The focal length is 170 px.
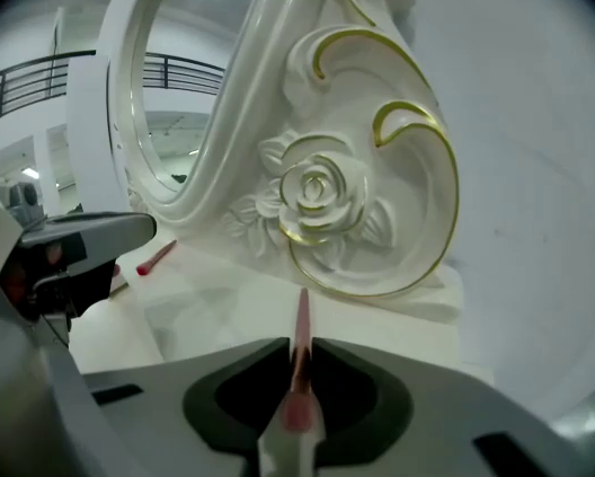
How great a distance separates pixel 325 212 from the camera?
0.338 feet

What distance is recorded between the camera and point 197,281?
185mm

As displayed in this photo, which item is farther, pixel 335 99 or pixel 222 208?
pixel 222 208

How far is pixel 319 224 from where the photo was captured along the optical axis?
0.341 ft

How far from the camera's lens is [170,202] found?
0.22 meters

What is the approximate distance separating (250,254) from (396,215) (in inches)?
5.63

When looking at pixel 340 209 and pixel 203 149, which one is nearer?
pixel 340 209

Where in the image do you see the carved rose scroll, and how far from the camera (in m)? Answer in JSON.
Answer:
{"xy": [316, 194], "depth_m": 0.105}

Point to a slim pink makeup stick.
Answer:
[302, 327]

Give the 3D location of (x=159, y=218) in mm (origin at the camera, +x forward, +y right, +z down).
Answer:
(257, -246, -41)

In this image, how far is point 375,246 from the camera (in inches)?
4.18

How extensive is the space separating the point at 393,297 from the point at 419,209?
2.64 inches

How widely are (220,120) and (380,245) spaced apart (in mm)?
151

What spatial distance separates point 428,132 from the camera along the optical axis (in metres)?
0.07

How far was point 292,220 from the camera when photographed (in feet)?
0.39

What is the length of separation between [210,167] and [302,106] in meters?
0.10

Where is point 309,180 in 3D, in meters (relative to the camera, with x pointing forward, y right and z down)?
(0.104, 0.007, -0.036)

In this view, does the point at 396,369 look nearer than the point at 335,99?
Yes

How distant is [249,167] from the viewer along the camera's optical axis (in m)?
0.13
